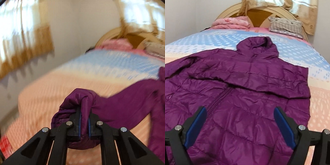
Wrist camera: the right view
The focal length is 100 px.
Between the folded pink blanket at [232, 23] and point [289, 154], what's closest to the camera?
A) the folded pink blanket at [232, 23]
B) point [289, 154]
B

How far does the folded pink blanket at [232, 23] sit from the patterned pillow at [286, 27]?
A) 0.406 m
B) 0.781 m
B

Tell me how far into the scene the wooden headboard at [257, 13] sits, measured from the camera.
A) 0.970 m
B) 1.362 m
B

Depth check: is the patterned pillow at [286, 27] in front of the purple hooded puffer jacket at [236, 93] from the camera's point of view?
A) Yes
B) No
B

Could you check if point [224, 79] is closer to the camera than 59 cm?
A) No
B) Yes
B

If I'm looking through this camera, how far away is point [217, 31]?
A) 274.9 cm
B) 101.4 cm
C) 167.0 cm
B

